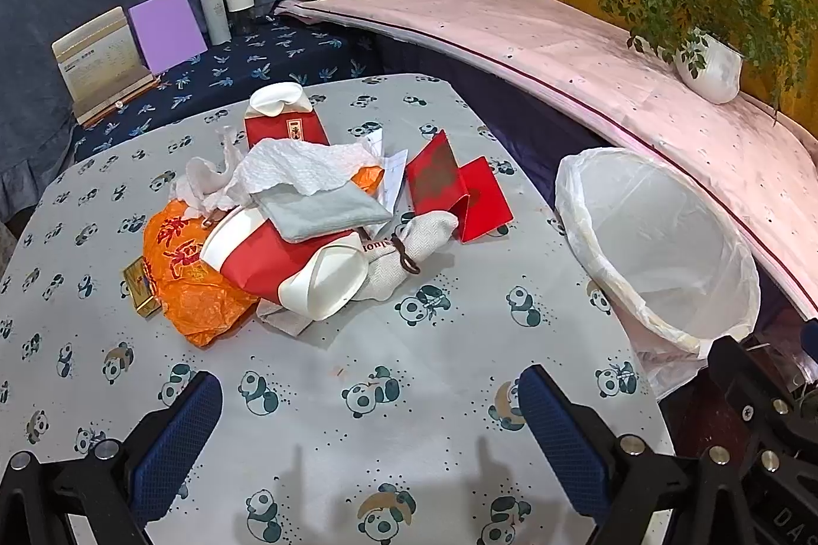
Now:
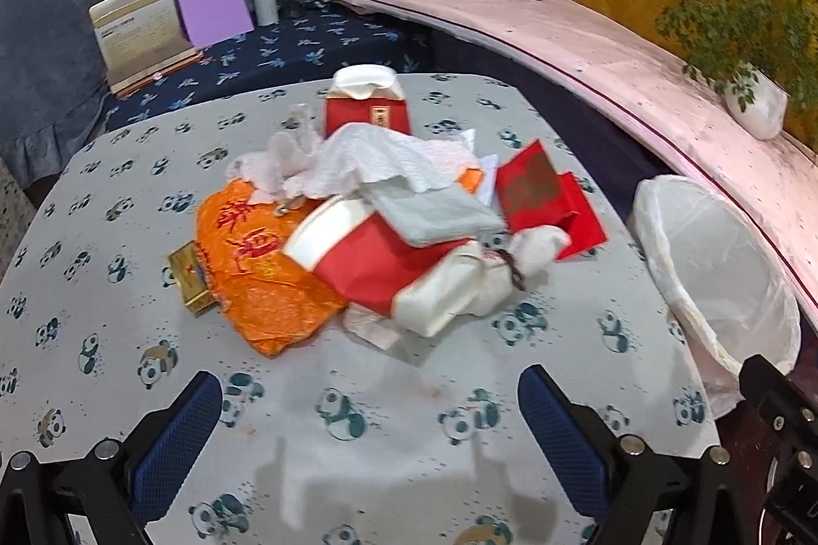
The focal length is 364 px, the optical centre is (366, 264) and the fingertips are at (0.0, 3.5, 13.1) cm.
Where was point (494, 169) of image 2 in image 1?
[404, 163]
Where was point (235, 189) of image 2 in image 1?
[172, 208]
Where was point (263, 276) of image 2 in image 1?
[193, 280]
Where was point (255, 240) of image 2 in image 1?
[186, 250]
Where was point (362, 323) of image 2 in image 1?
[270, 313]
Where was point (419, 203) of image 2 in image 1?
[305, 205]
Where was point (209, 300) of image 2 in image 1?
[155, 304]
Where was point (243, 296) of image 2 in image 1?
[177, 298]
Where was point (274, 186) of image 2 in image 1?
[198, 203]
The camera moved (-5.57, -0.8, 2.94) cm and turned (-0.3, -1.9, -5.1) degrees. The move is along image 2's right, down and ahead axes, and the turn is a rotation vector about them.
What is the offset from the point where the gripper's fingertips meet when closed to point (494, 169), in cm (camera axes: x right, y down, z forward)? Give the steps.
Same point in image 1: (404, 163)
Lens distortion: too large to triangulate
Estimated depth ≈ 29.0 cm
Right of the camera ≈ 10.8 cm
Down from the camera ≈ -8.1 cm
From the fingertips = (right, down, depth) − fingertips = (10.8, -8.1, 29.0) − (0.0, 3.5, 13.1) = (10.8, -11.6, 15.9) cm
Would closing now pinch that exact spot? no
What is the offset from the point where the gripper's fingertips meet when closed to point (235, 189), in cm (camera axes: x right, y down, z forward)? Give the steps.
Same point in image 1: (172, 208)
Lens distortion: too large to triangulate
Estimated depth ≈ 25.4 cm
Right of the camera ≈ -9.8 cm
Down from the camera ≈ -5.5 cm
From the fingertips = (right, down, depth) − fingertips = (-9.8, -5.5, 25.4) − (0.0, 3.5, 13.1) = (-9.8, -9.0, 12.3) cm
Would closing now pinch that exact spot? no
